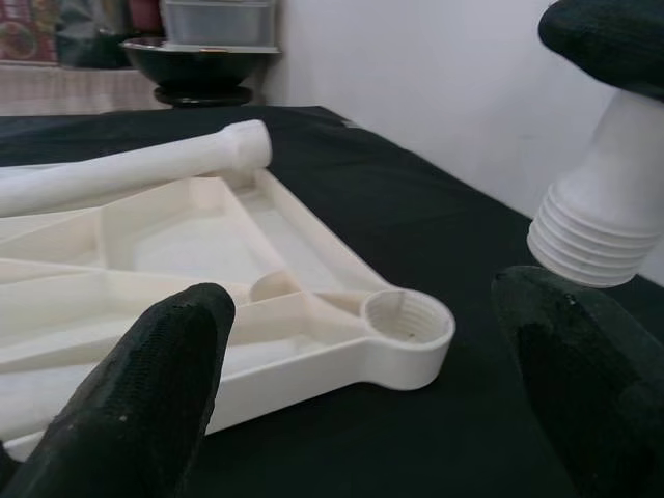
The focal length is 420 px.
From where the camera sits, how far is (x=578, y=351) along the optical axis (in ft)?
0.225

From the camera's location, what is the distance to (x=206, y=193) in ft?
1.379

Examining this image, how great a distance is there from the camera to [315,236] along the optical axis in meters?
0.379

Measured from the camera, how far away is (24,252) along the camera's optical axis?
0.298 metres

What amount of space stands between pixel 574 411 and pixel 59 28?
1.435 meters

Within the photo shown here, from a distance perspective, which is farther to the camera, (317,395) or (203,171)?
(203,171)

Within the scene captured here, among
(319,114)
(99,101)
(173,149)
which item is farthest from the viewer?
(99,101)

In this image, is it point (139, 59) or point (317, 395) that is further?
point (139, 59)

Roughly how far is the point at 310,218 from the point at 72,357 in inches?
8.92

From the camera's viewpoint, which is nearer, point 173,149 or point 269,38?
point 173,149

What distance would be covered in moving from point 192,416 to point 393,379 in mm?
177

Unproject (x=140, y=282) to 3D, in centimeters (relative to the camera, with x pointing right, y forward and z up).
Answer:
(-12.8, 27.3, -2.3)

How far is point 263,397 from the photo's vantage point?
208 millimetres

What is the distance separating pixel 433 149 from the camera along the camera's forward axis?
62.5 cm

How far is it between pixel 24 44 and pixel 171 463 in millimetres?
1434

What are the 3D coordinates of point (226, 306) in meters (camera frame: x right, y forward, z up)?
(-0.025, 0.097, -0.013)

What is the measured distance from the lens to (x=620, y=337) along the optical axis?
0.065 metres

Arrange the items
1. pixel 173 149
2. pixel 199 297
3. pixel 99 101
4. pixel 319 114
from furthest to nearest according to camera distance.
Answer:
pixel 99 101, pixel 319 114, pixel 173 149, pixel 199 297

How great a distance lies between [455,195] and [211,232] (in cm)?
29.4

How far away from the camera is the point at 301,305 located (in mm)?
257

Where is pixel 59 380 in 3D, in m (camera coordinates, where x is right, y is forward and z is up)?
(-0.117, 0.177, -0.056)

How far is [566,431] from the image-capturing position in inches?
2.85

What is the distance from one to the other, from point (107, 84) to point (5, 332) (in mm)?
1178
